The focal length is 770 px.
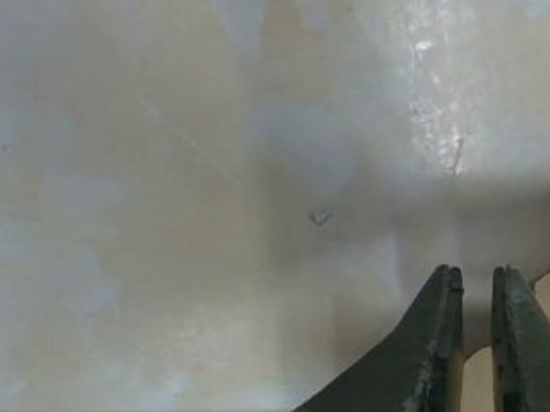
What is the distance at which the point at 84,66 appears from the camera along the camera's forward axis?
0.139 m

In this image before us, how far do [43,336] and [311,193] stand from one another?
0.054m

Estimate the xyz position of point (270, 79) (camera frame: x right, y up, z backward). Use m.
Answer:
(0.000, 0.023, -0.145)

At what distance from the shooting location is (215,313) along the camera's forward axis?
16.0 centimetres

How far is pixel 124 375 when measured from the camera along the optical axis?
0.161m

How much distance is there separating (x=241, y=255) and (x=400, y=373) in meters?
0.069

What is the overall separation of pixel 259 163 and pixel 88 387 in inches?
2.12

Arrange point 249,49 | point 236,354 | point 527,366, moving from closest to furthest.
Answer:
point 527,366 < point 249,49 < point 236,354

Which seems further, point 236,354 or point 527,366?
point 236,354

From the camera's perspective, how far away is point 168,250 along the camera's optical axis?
15.3cm

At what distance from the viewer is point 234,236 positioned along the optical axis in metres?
0.155

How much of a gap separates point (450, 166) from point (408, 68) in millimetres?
24

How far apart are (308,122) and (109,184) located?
36 mm

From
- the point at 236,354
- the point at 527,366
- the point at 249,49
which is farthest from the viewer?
the point at 236,354

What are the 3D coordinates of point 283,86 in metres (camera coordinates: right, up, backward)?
(0.002, 0.022, -0.146)

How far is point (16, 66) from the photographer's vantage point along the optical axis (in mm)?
137

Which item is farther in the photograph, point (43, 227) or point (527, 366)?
point (43, 227)

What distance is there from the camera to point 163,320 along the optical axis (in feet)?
0.519

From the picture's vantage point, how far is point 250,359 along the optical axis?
16.6 cm

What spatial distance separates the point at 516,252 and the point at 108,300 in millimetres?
86

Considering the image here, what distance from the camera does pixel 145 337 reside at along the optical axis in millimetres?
159

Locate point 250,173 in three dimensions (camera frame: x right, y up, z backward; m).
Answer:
(-0.004, 0.006, -0.151)
